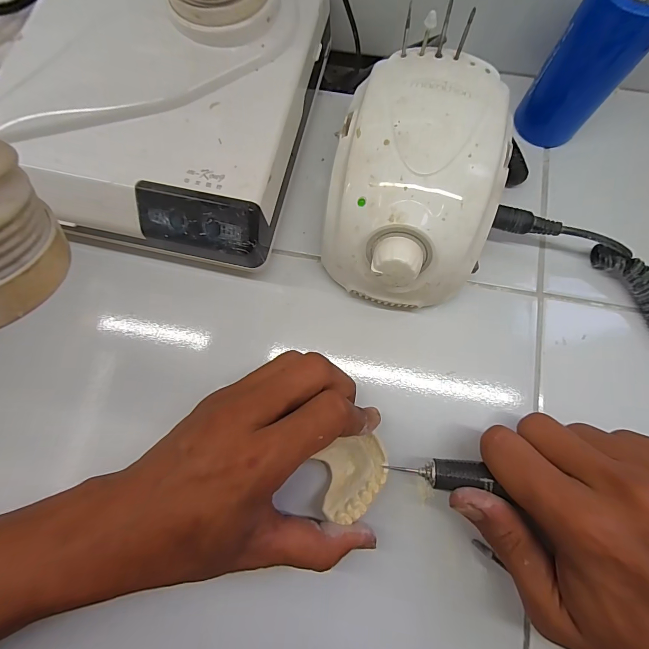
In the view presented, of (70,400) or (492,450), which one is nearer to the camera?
(492,450)

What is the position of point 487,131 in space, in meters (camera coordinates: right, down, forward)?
(0.091, -0.107, 0.186)

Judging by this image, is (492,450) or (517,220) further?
(517,220)

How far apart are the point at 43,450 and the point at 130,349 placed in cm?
11.8

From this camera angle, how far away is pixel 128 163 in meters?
0.202

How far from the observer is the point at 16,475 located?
12.20 inches

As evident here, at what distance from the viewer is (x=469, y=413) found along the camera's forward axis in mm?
234

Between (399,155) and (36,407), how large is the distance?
1.201 ft

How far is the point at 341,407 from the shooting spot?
0.583 feet

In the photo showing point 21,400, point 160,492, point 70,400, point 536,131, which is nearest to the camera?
point 160,492

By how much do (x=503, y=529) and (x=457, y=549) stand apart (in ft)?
0.166

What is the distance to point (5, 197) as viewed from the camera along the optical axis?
9.8cm

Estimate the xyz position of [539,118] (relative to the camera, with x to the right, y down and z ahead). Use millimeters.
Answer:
(164, -158, 254)

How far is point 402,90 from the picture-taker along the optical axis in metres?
0.192

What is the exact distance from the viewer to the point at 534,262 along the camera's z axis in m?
0.253

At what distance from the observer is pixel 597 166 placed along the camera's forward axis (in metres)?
0.304

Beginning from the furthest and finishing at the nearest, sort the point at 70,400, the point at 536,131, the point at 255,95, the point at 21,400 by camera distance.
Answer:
the point at 70,400, the point at 21,400, the point at 536,131, the point at 255,95

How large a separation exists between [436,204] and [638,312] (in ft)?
0.573

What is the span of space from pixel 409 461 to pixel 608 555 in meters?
0.102

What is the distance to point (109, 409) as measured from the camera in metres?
0.385

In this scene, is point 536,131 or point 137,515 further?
point 536,131

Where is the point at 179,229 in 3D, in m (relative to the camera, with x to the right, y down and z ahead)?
(-0.088, -0.059, 0.212)

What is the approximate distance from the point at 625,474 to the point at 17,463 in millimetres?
429
